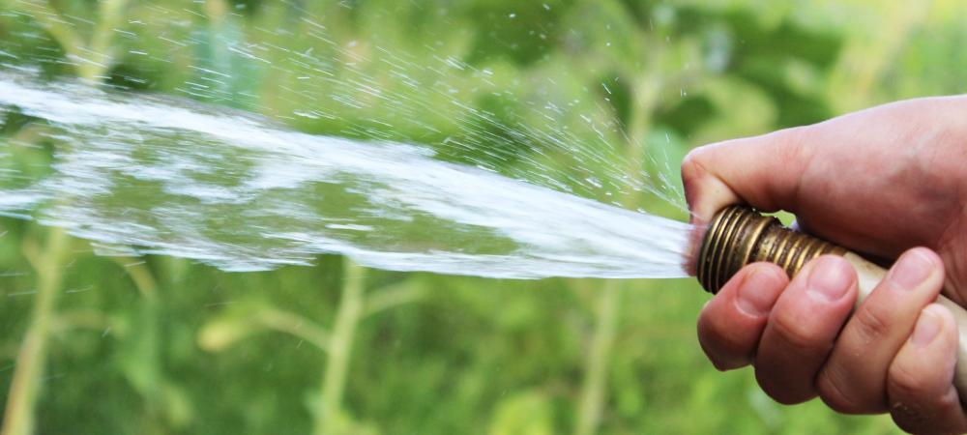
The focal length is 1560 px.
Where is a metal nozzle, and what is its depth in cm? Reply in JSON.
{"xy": [752, 246], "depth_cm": 47.6}
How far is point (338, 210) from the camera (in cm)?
55.5
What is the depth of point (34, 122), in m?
0.656
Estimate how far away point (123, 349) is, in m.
0.696
